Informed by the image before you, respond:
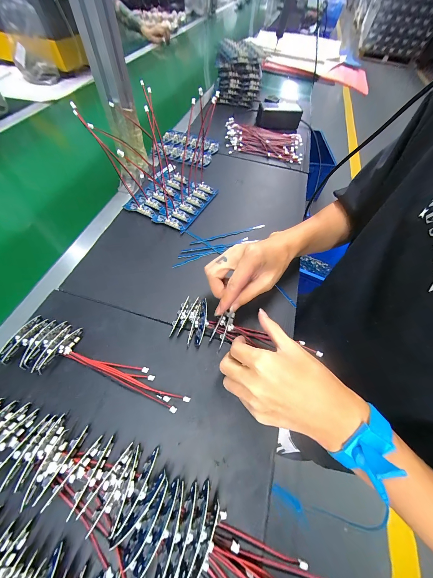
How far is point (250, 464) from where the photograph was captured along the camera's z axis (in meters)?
0.231

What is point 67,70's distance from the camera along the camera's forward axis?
0.740 m

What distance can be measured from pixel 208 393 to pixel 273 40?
210.2cm

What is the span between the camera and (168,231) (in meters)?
0.402

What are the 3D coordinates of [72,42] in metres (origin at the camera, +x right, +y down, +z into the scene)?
(-0.421, -0.719, 0.612)

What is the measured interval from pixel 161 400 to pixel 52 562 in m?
0.146

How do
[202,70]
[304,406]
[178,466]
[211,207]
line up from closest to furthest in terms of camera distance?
[304,406], [178,466], [211,207], [202,70]

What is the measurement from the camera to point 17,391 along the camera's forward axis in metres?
0.253

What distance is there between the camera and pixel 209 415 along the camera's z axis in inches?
9.90

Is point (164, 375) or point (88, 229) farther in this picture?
point (88, 229)

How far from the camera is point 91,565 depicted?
189 mm

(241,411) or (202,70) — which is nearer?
(241,411)

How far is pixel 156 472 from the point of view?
0.733 ft

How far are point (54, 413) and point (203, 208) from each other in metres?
0.404

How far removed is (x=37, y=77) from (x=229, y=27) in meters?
2.103

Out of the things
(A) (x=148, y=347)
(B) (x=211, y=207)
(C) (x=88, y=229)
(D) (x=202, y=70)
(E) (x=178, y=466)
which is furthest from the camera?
(D) (x=202, y=70)

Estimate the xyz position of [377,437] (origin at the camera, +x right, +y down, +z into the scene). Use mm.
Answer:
(129, 118, 167)

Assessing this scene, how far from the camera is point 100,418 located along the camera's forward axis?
0.805 feet

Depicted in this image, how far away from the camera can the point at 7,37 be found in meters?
0.662

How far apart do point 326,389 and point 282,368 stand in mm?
41

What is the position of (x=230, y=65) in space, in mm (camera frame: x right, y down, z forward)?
(42, -666, 624)

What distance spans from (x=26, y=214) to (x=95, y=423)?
2.717ft

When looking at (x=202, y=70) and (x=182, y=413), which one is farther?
(x=202, y=70)
